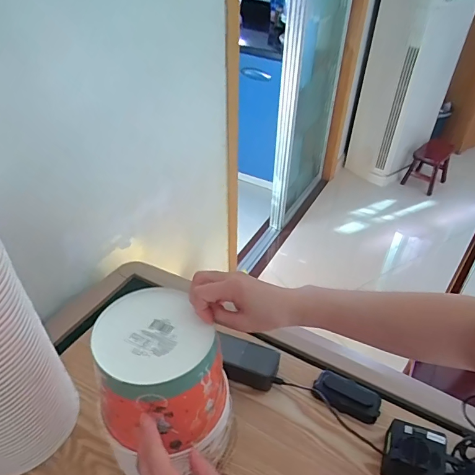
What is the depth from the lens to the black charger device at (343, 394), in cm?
65.6
